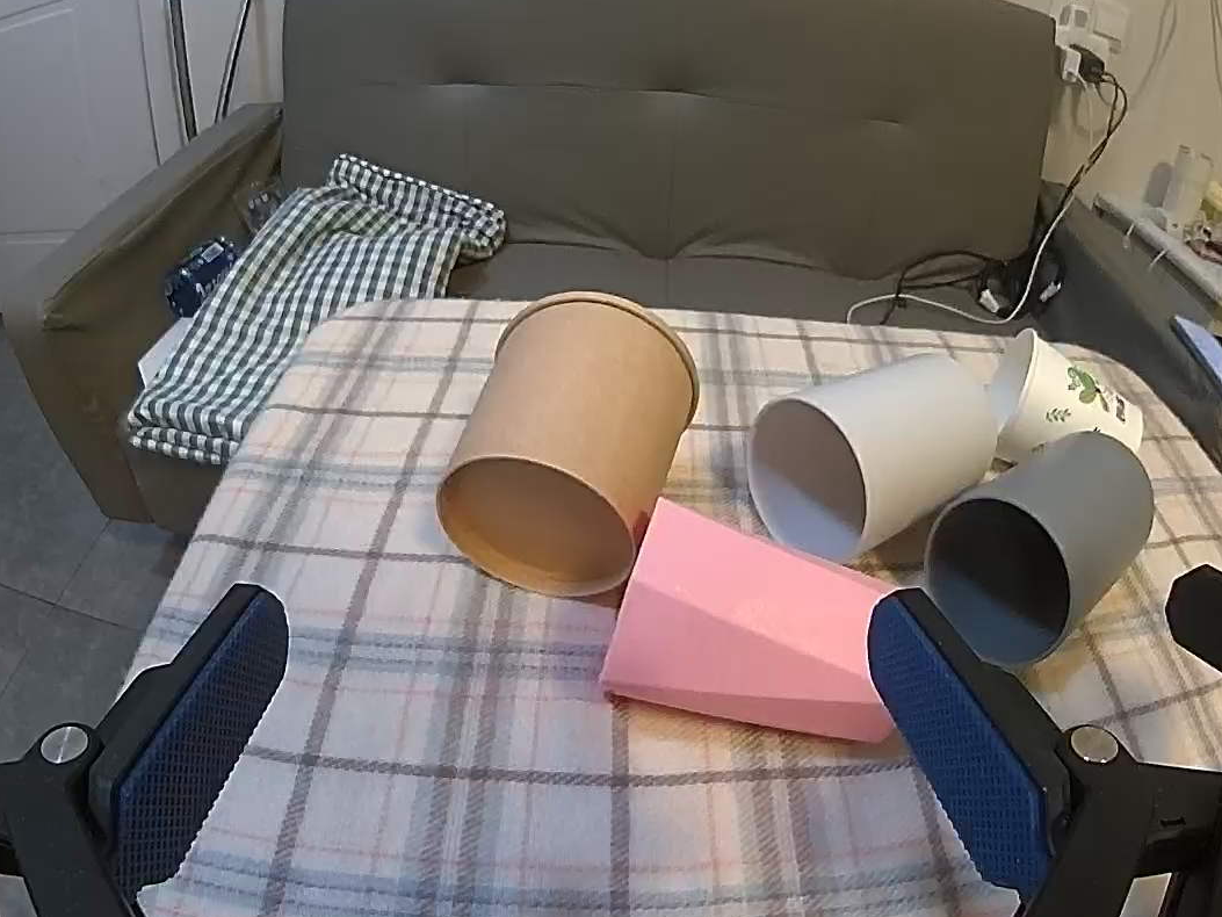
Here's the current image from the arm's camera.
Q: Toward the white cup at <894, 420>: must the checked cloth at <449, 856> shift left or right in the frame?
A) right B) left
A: A) right
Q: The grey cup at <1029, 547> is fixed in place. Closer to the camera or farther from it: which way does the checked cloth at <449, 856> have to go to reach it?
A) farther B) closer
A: A) farther
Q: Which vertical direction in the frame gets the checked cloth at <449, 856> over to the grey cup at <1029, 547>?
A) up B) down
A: A) up
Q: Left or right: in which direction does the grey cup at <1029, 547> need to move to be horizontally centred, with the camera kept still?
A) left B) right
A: A) left
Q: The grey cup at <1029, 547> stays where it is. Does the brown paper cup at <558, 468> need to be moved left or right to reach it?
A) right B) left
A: A) right
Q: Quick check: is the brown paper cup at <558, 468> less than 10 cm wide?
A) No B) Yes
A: B) Yes
